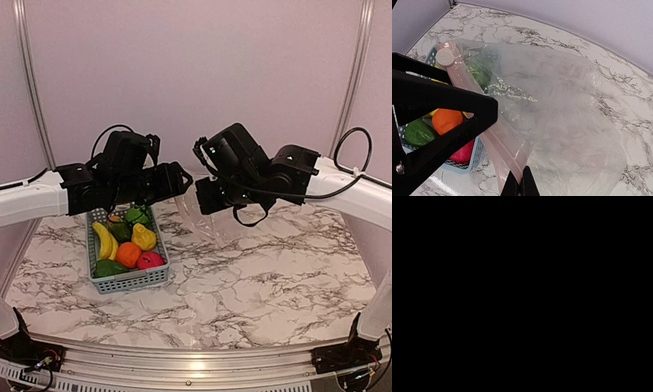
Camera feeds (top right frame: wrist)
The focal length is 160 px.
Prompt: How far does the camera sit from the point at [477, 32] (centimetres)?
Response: I'd estimate 50.5 cm.

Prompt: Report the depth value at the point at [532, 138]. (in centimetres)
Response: About 36.0 cm from the camera.

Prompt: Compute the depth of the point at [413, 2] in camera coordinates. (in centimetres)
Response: Its depth is about 44.6 cm.

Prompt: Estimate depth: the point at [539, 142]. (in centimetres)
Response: 35.6 cm from the camera.

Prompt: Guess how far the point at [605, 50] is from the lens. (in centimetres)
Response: Its depth is about 48.0 cm.

